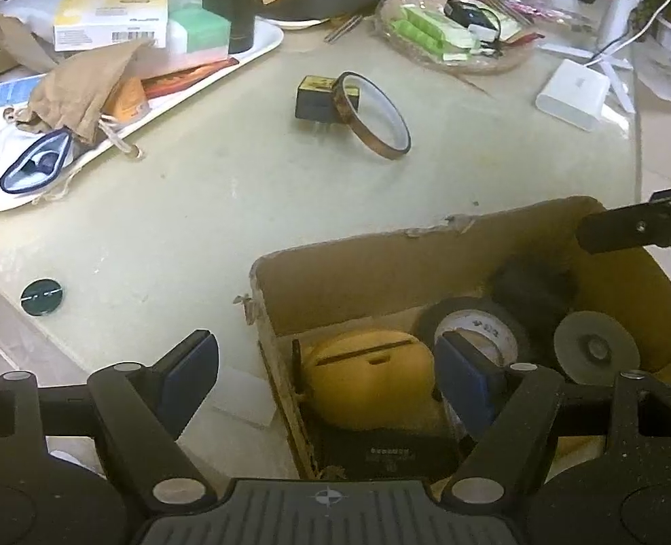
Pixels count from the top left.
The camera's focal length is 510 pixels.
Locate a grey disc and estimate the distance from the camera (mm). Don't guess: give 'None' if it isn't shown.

(x=595, y=350), 262 millimetres

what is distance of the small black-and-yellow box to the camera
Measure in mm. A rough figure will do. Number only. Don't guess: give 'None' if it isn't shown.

411

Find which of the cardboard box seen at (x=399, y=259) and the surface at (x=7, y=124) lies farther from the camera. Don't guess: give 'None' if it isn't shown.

surface at (x=7, y=124)

